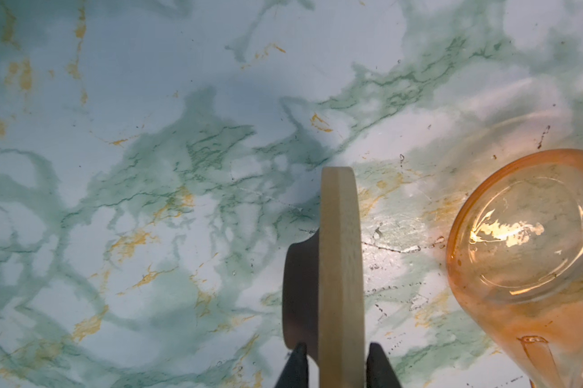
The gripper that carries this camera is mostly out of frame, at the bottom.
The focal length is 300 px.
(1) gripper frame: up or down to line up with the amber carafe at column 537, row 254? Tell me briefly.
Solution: Shift down.
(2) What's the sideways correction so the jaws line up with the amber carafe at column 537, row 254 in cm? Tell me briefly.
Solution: That's 12 centimetres right.
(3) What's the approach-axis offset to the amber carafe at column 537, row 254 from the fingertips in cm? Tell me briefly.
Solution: That'd be 8 centimetres.
